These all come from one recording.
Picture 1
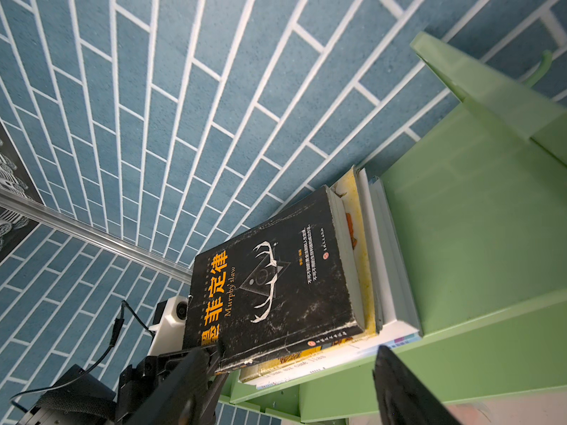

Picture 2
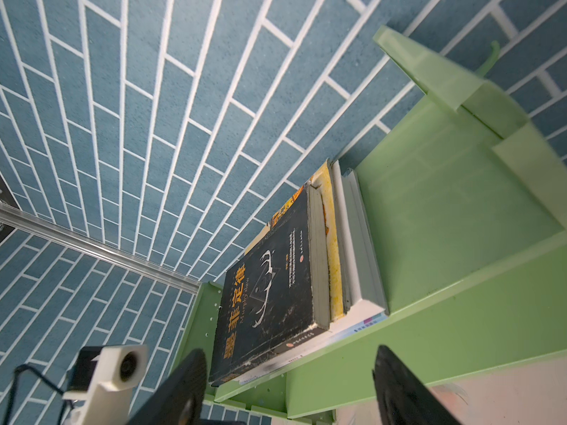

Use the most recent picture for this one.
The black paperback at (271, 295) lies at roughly 23 centimetres from the camera.
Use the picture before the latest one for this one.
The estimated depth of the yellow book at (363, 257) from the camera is 21 centimetres.
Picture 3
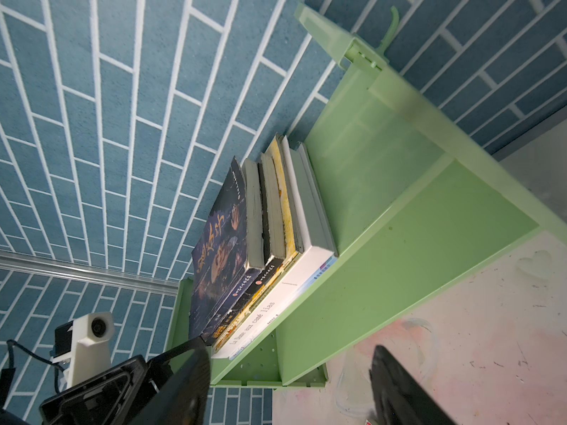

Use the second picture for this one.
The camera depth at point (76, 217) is 60 centimetres.
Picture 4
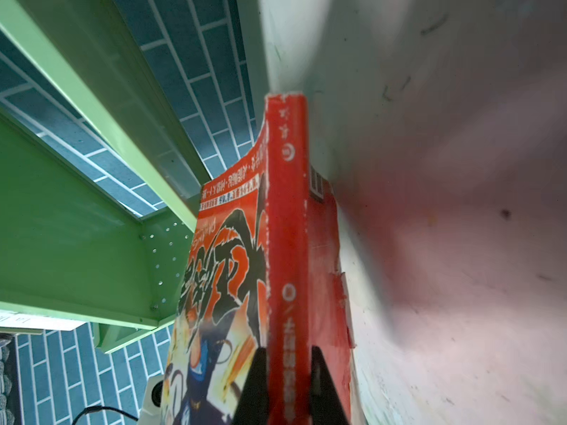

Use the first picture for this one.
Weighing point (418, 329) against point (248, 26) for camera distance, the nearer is point (418, 329).
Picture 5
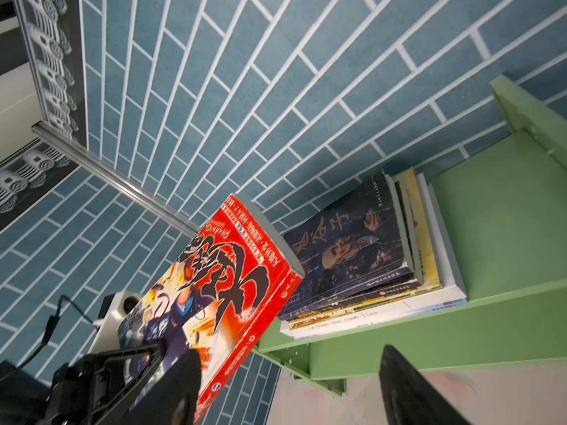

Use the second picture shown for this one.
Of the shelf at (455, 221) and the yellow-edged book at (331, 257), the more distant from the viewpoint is the yellow-edged book.
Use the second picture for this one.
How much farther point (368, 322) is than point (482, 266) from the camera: 5 centimetres.
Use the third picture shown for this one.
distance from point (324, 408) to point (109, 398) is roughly 49 centimetres
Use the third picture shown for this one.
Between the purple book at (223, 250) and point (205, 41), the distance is 22 centimetres.
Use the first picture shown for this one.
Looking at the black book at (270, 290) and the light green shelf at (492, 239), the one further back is the black book.
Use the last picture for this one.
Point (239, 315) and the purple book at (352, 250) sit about 18 centimetres from each other.
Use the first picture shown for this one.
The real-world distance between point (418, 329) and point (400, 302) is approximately 2 centimetres.
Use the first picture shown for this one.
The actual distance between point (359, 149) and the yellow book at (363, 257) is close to 16 centimetres.
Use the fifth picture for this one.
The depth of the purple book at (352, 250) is 31 centimetres.
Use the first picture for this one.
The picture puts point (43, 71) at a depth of 33 centimetres.
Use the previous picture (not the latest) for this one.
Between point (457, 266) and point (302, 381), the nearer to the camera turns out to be point (302, 381).
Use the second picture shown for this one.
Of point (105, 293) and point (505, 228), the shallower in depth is point (505, 228).
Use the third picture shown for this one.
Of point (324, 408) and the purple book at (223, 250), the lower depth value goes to the purple book at (223, 250).
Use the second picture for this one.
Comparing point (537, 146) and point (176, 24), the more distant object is point (176, 24).
